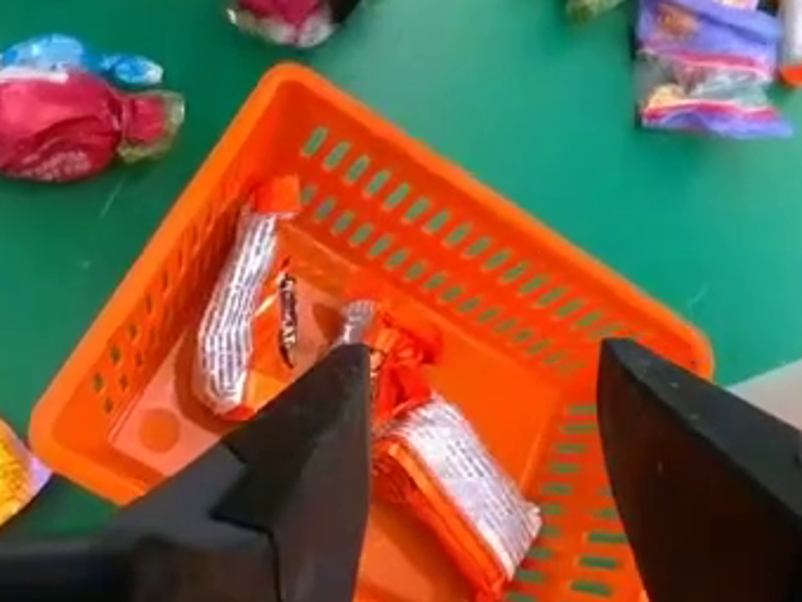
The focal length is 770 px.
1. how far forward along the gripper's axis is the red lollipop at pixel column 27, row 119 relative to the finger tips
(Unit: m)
0.102 meters
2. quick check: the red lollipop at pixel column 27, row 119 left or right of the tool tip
left
